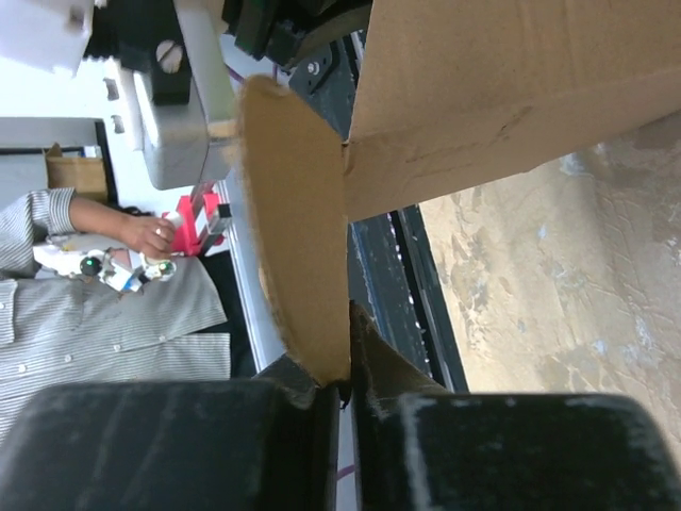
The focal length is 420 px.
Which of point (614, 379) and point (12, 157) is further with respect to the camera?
point (12, 157)

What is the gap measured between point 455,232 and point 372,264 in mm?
123

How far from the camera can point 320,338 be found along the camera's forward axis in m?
0.08

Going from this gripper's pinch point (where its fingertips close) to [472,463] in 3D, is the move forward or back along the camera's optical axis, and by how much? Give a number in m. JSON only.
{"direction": "back", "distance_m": 0.111}

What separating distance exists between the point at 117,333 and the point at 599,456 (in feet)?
3.28

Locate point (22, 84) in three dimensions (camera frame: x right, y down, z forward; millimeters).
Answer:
(-938, -510, 1190)

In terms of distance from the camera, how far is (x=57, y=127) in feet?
4.04

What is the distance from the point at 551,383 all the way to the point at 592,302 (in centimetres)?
6.7

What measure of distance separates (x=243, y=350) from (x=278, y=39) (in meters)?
0.97

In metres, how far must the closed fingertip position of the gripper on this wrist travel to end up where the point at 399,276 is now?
0.26

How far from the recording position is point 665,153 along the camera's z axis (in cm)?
20.1

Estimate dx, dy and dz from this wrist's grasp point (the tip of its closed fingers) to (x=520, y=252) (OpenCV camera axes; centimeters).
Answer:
(11.8, -2.4, 13.4)

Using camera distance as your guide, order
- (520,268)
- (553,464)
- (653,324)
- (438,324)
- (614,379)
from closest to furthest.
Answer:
(553,464) → (653,324) → (614,379) → (520,268) → (438,324)

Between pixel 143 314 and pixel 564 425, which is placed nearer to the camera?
pixel 564 425

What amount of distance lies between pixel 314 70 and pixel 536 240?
31.5cm

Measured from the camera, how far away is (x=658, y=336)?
21.7 cm

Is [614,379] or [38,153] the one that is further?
[38,153]

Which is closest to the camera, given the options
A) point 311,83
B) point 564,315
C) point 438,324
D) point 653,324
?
point 653,324

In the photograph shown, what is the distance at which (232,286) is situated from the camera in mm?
1064

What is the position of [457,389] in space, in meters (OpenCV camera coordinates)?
(0.021, 0.025, 0.081)

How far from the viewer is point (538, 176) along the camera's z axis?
0.26 meters

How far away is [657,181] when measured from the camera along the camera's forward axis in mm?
206

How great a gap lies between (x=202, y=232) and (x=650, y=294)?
995 mm

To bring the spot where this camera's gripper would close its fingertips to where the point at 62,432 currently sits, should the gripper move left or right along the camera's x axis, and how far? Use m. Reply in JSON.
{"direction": "left", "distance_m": 0.020}

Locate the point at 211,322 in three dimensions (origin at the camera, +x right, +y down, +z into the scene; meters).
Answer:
(-0.343, 0.149, 1.040)

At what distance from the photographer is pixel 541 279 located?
0.893 ft

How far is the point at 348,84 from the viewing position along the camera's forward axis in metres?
0.42
